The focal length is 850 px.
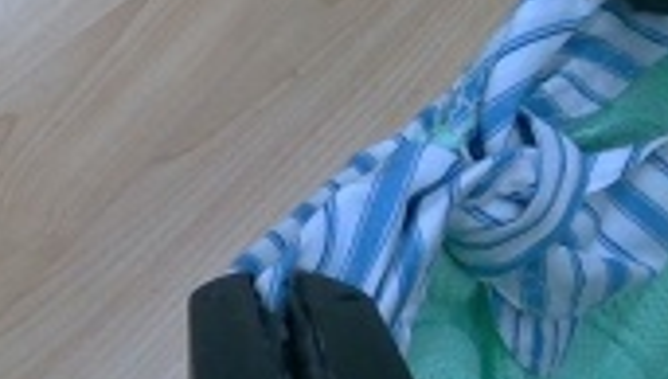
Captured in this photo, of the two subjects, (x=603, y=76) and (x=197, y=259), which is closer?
(x=603, y=76)

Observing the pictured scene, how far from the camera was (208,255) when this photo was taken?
0.255m

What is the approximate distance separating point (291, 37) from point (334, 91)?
27 millimetres

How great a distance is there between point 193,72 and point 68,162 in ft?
0.178

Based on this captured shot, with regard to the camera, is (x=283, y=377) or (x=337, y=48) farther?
(x=337, y=48)

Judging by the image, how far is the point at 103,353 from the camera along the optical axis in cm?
23.2

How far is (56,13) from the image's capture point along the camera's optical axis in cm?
29.6

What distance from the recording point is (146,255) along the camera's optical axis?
251 millimetres

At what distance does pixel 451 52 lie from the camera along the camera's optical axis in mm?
312

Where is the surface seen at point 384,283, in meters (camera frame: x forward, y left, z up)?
(0.105, -0.006, -0.011)

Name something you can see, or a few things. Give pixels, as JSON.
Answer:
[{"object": "blue-striped ties", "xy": [533, 189]}]

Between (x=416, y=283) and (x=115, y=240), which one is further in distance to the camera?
(x=115, y=240)

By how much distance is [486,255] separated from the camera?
134mm

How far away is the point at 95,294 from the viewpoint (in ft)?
0.792

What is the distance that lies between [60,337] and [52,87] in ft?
0.299

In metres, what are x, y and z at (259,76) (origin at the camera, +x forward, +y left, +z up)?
(0.294, 0.026, 0.038)

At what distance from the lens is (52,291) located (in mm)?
240

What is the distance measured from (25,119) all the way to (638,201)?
0.197 metres
